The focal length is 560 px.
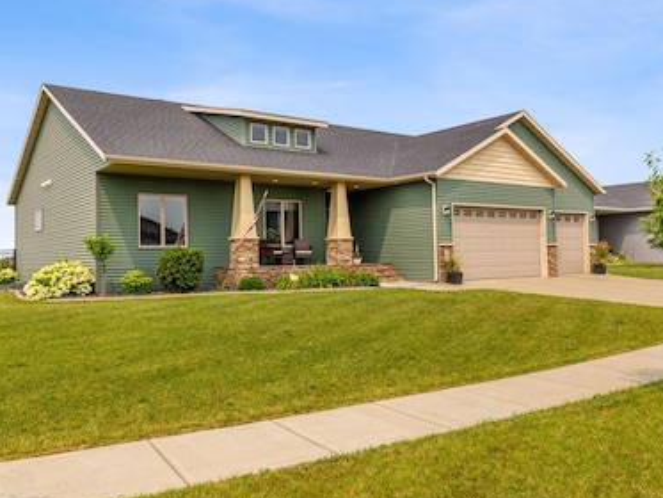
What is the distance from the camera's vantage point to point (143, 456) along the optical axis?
4907mm

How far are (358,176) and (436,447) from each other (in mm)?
15406

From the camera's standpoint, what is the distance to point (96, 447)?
514 cm

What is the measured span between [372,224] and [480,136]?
535cm

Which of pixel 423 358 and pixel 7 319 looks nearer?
pixel 423 358

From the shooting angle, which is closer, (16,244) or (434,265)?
(434,265)

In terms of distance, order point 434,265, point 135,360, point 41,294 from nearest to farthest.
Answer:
point 135,360 < point 41,294 < point 434,265

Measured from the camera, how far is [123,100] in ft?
64.6

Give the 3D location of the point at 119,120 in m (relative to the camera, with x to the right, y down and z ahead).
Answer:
(-6.89, -4.22, 18.05)

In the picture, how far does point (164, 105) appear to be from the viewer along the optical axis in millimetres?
20352

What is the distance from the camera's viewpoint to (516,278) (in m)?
21.2

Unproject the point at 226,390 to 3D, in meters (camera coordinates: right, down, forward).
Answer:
(-1.26, 1.67, 6.91)

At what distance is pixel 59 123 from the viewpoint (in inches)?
748

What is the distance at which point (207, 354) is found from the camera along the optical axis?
8.54m

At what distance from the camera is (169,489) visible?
4.17 meters

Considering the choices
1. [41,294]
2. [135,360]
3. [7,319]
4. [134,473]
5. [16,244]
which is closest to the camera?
[134,473]

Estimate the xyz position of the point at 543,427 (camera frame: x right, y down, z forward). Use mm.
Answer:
(1973, 1649, 5367)

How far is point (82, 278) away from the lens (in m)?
15.7

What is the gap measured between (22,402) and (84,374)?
1135mm

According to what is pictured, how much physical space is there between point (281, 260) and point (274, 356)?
1097 centimetres

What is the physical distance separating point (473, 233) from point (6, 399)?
1655cm

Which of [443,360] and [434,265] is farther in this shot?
[434,265]

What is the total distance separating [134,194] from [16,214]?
39.1 ft
